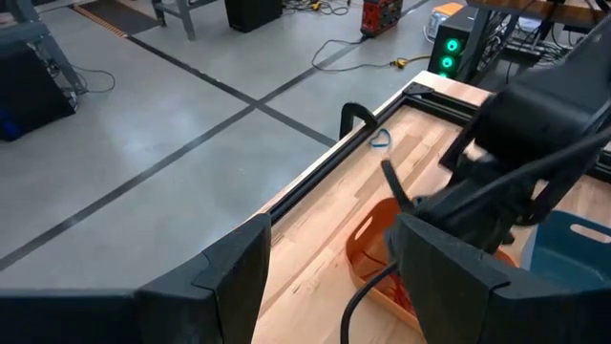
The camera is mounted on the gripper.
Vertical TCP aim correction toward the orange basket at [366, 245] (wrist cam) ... Down
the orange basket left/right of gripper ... Right
